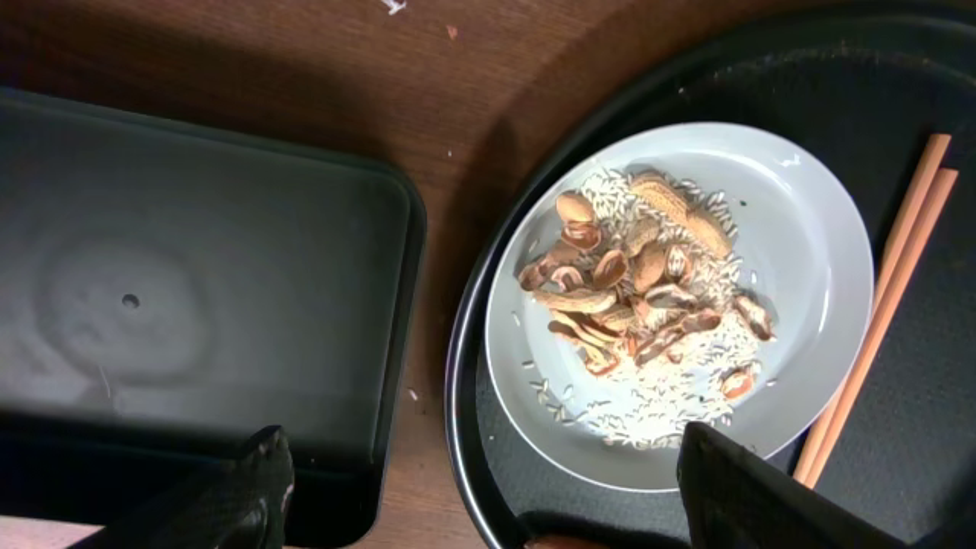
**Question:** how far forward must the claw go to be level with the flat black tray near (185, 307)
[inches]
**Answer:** 5.3

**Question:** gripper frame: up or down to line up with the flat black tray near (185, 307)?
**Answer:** down

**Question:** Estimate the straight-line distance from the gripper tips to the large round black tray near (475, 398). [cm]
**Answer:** 16.2

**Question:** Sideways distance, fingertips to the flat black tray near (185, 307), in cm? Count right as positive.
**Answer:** -14.6

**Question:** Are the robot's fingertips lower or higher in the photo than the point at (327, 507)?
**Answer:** higher

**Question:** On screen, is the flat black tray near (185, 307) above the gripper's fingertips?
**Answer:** yes

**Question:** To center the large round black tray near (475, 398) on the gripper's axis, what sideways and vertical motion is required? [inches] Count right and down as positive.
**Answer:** [-0.3, 3.8]

